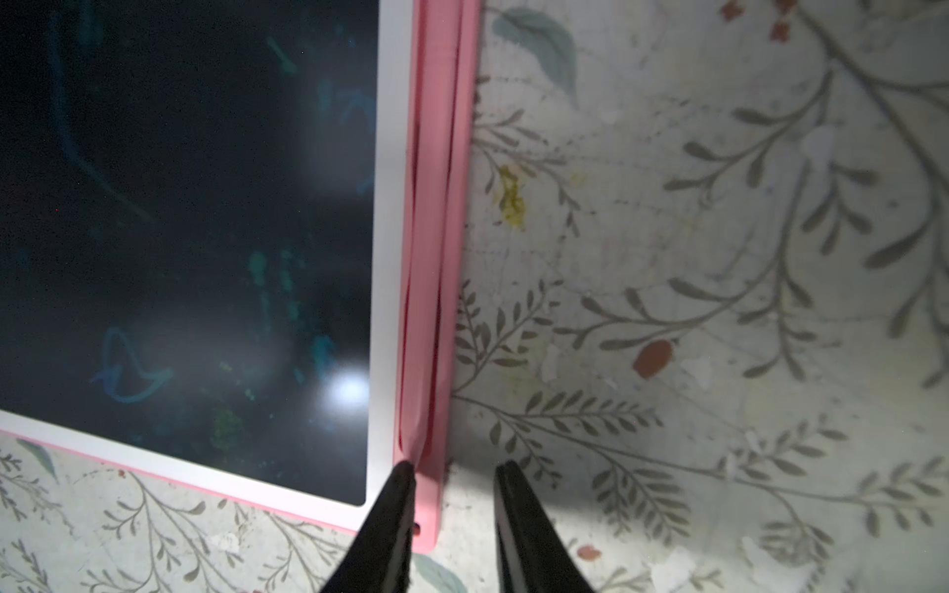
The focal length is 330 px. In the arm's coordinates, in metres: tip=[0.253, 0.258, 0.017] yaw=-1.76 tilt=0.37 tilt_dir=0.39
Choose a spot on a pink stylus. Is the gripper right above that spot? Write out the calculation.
Pink stylus: at (431, 257)
Spot straight below the gripper: (467, 462)
Gap right in the image ~ -0.010 m
Gap up in the image ~ 0.058 m
Image right, in the arm's axes = (cos(yaw), sin(yaw)) = (cos(-1.76), sin(-1.76)) = (-0.188, -0.982)
Image up, in the arm's axes = (-sin(yaw), cos(yaw)) = (0.982, -0.188)
Move = gap right * image right + gap up * image up = -0.010 * (-0.188, -0.982) + 0.058 * (0.982, -0.188) = (0.059, -0.001) m
Target = tip + move = (0.253, 0.258) + (0.059, -0.001) = (0.312, 0.257) m
Distance to move = sqrt(0.059**2 + (-0.001)**2) = 0.059 m
Lined up (within 0.02 m)? 0.059 >= 0.02, so no
